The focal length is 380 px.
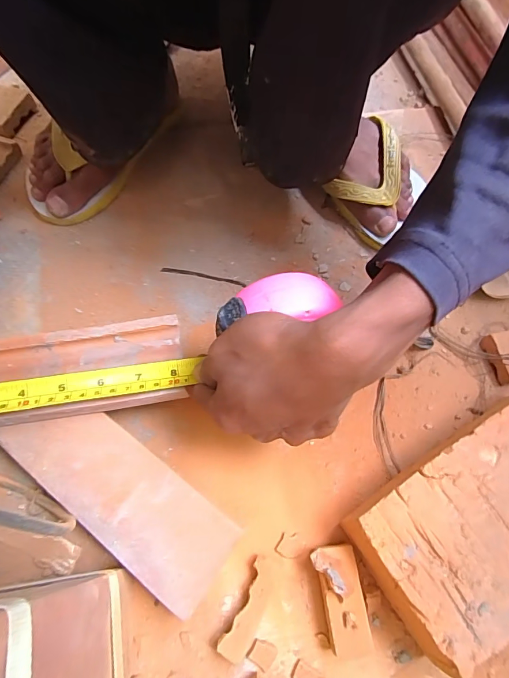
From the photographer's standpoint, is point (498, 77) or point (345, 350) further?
point (498, 77)

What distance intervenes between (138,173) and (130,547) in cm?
37.6

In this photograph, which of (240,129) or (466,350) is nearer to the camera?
(466,350)

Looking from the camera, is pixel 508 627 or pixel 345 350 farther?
pixel 508 627

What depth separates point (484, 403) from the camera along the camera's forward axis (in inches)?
13.03

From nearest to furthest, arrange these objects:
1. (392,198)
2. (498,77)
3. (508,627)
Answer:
(498,77)
(508,627)
(392,198)

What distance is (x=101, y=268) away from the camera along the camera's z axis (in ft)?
1.238

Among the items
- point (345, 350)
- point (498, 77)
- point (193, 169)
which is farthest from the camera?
point (193, 169)

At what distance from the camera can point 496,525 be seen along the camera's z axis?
0.816 ft

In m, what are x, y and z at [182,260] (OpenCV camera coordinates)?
(-0.073, -0.079, 0.387)

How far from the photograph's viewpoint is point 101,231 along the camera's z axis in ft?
1.309

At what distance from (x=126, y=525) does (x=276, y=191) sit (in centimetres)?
35.4

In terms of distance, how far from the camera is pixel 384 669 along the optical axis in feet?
0.832

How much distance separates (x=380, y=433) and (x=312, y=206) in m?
0.252

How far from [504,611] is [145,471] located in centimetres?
23.8

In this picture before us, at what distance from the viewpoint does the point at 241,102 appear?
36.3 cm

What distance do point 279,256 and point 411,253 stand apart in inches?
9.07

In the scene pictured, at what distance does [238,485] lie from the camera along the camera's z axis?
0.974 feet

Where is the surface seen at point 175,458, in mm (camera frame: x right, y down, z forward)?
(-64, 95, 306)

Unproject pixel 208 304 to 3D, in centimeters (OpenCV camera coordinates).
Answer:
(-4.4, -3.3, 36.6)

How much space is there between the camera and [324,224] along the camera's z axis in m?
0.410

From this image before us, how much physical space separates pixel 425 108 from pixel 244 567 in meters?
0.559

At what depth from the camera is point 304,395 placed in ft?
0.615
